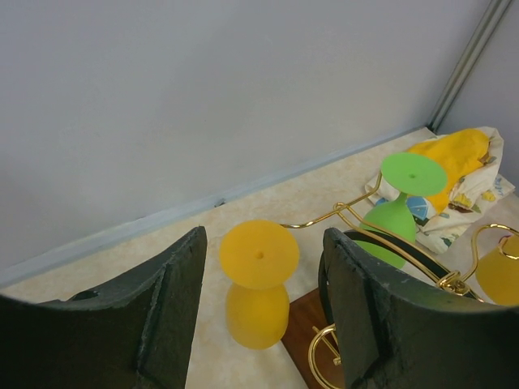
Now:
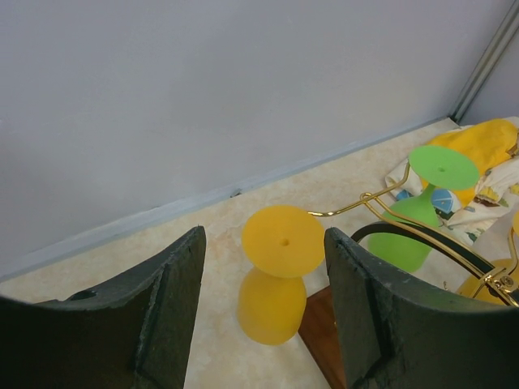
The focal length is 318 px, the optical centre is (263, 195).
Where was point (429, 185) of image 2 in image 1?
[401, 192]
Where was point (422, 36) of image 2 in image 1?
[397, 51]
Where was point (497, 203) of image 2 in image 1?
[470, 209]
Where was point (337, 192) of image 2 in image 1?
[319, 200]
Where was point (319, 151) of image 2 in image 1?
[301, 160]
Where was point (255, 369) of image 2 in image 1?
[237, 375]
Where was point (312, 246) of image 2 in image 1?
[285, 255]
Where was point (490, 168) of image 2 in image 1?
[463, 176]
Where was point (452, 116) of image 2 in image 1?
[429, 125]
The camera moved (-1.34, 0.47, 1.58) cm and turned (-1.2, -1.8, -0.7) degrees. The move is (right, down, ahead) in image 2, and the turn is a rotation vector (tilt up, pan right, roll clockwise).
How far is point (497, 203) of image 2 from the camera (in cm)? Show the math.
Same point in image 1: (470, 209)
Lens distortion: small
Corrected for the turn = (470, 209) rotated by (1.2, 1.8, 0.7) degrees = (484, 205)
Parallax in x = 484 - 497 = -13 px
Pixels from centre = 484 - 263 = 221 px
Depth = (focal length × move right - pixels from centre × move ahead) / parallax = (318 × (-1.34) - 221 × 1.58) / (-13) = (-426.12 - 349.18) / (-13) = -775.3 / (-13) = 59.6 cm
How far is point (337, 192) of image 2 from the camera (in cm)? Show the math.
Same point in image 1: (319, 200)
Lens distortion: small
Corrected for the turn = (319, 200) rotated by (1.2, 1.8, 0.7) degrees = (329, 194)
Parallax in x = 329 - 337 = -8 px, too small to triangulate
Estimated depth ≈ 65.2 cm
